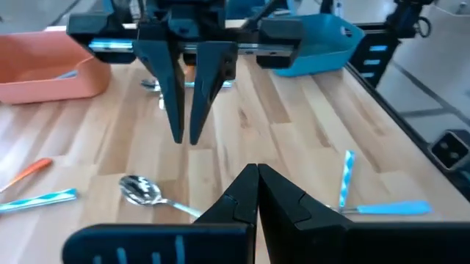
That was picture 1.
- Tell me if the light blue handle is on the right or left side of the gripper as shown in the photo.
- Right.
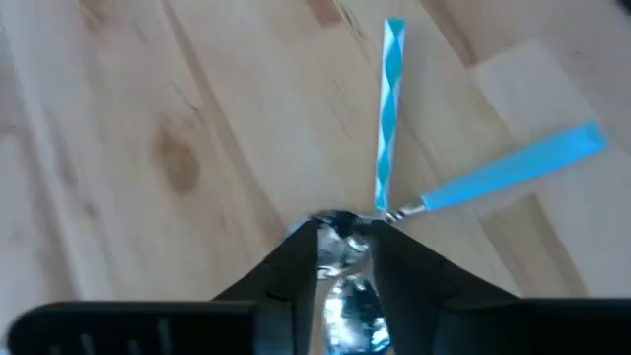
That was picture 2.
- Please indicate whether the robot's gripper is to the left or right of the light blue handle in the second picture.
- Left.
